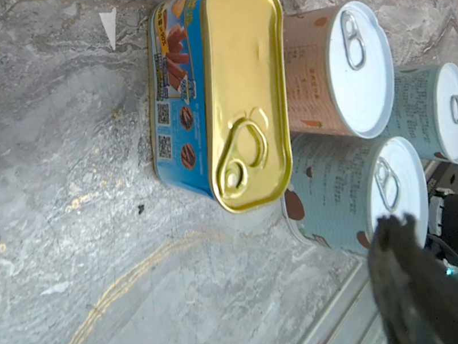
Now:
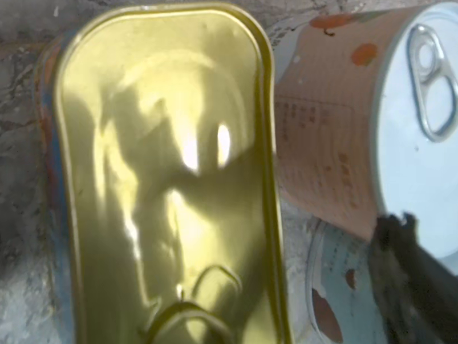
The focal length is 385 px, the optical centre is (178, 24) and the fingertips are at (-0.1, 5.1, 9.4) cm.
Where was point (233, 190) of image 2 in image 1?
[265, 73]
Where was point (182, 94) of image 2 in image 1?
[245, 22]
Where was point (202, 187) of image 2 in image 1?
[252, 68]
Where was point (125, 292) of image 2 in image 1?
[223, 105]
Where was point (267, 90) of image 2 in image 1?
[278, 29]
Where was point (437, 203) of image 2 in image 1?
[356, 100]
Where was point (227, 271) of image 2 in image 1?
[262, 111]
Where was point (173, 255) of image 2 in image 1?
[241, 97]
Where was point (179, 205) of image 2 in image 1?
[244, 73]
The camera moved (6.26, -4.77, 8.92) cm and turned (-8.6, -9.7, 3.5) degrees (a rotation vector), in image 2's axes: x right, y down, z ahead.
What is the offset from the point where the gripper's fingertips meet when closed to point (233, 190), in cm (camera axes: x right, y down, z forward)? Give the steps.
In image 1: (265, 73)
Lens distortion: small
Corrected for the turn = (265, 73) rotated by (8.6, 9.7, -3.5) degrees = (337, 8)
Shift in y = 8 − 190 = -182 px
Pixels from centre = 8 − 24 = -16 px
Depth = (focal length × move down − pixels from centre × move ahead) ÷ shift = (385 × (-4.77) − (-16) × 8.92) ÷ (-182) = (-1836.45 − (-142.72)) ÷ (-182) = -1693.73 ÷ (-182) = 9.3 cm
Right of the camera ≈ 1.3 cm
Down from the camera ≈ 3.7 cm
Offset = (right, down, depth) − fingertips = (1.3, 3.7, 9.3) − (-0.1, 5.1, 9.4) = (1.4, -1.4, -0.1) cm
Between the fingers? maybe
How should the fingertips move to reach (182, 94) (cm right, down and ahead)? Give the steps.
In image 1: (245, 22)
Lens distortion: small
Corrected for the turn = (245, 22) rotated by (8.6, 9.7, -3.5) degrees = (314, -44)
Shift in y = -44 − 94 = -138 px
Pixels from centre = -44 − 24 = -68 px
Depth = (focal length × move down − pixels from centre × move ahead) ÷ shift = (385 × (-4.77) − (-68) × 8.92) ÷ (-138) = (-1836.45 − (-606.56)) ÷ (-138) = -1229.89 ÷ (-138) = 8.9 cm
Right of the camera = (x − centre x) × depth ÷ focal length = (182 − 178) × 8.9 ÷ 385 = 0.1 cm
Down from the camera = (y − centre y) × depth ÷ focal length = (94 − 24) × 8.9 ÷ 385 = 1.6 cm
Offset = (right, down, depth) − fingertips = (0.1, 1.6, 8.9) − (-0.1, 5.1, 9.4) = (0.2, -3.5, -0.5) cm
Between the fingers? no
